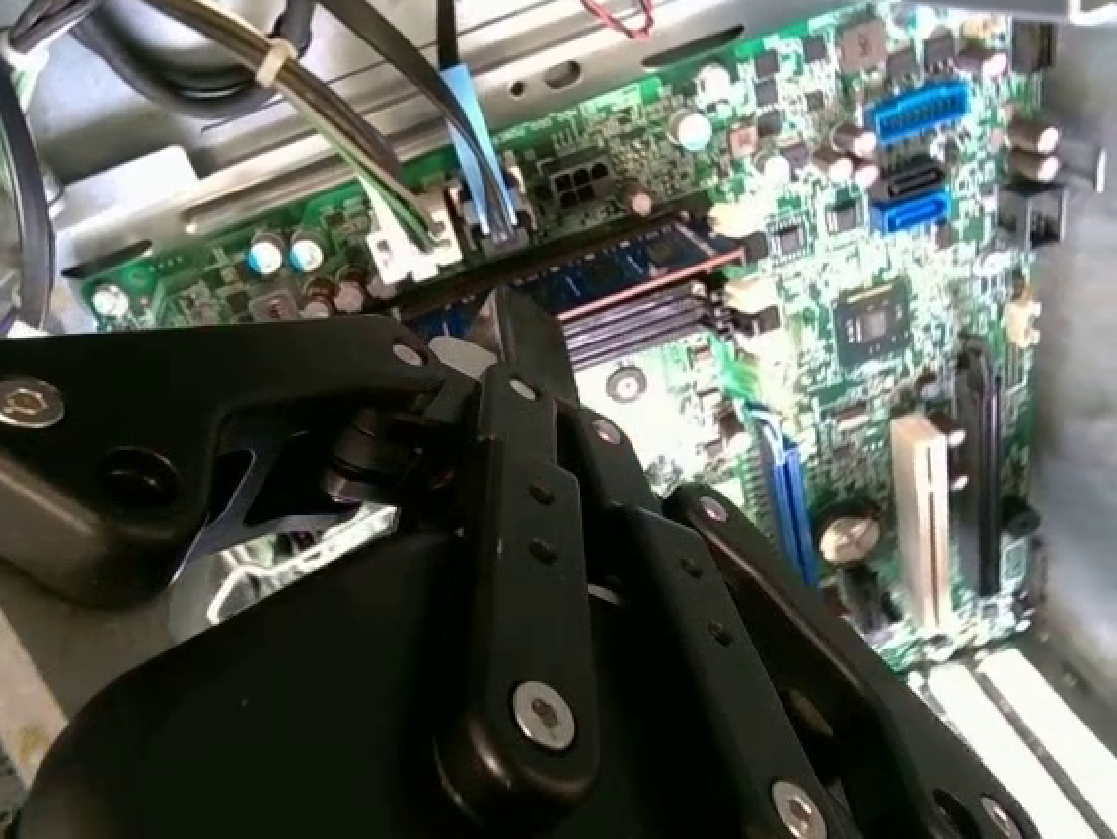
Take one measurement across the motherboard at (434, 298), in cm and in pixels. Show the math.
Real span ≈ 26.2 cm
Endpoints: (86, 270), (1032, 347)
Span in pixels = √((1032 − 86)² + (347 − 270)²) = 949 px
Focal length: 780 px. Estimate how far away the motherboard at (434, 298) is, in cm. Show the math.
Distance = focal length × real span ÷ span in pixels = 780 × 26.2 ÷ 949 = 21.5 cm
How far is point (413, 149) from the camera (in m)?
0.193
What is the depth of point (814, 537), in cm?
25.4
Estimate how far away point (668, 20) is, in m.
0.188
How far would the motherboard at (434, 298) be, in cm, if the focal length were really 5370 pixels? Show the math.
Distance = focal length × real span ÷ span in pixels = 5370 × 26.2 ÷ 949 = 148.3 cm
